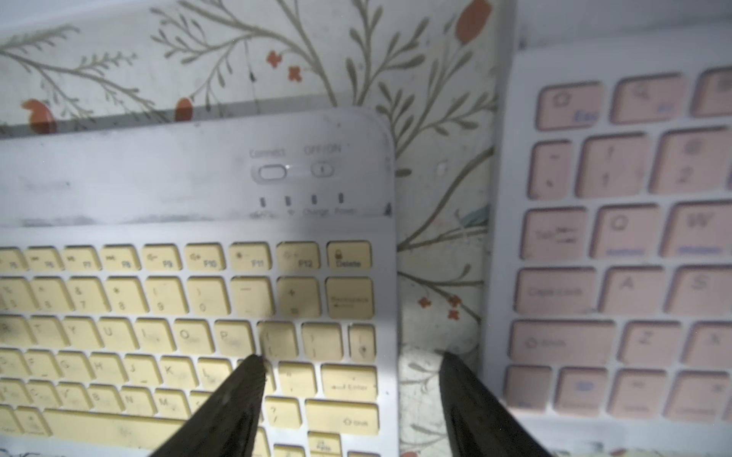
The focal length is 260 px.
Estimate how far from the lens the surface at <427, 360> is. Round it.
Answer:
9 centimeters
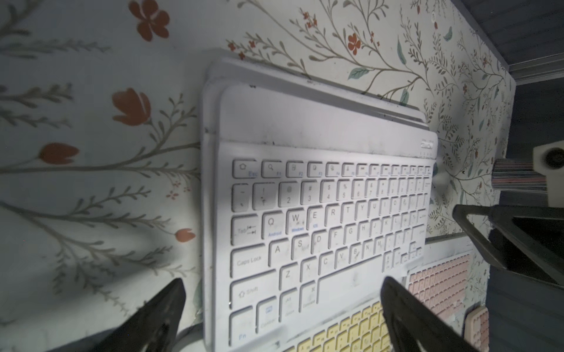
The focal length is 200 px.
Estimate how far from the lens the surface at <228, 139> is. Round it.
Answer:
10 centimeters
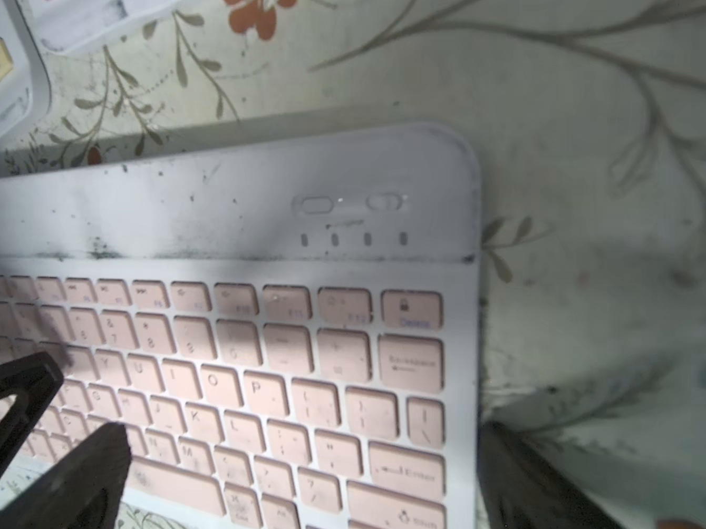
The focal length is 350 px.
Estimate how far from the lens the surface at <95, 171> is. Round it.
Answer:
10 centimeters
